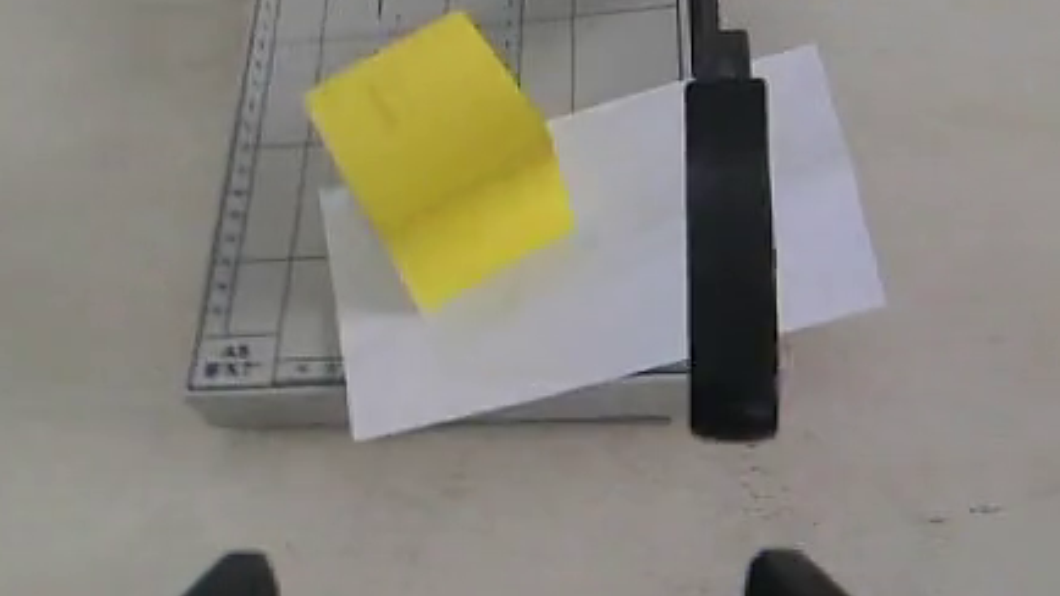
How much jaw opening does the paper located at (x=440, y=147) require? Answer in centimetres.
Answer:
6 centimetres
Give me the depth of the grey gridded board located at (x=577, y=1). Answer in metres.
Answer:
0.46 metres
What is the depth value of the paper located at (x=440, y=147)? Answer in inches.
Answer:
14 inches
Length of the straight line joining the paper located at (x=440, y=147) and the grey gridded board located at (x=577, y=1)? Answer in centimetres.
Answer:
13 centimetres
